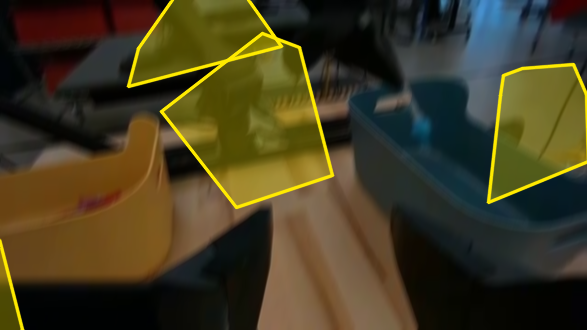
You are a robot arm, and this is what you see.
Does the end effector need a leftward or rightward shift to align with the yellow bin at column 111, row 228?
left
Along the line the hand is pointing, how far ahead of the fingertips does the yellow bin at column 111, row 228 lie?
126 millimetres
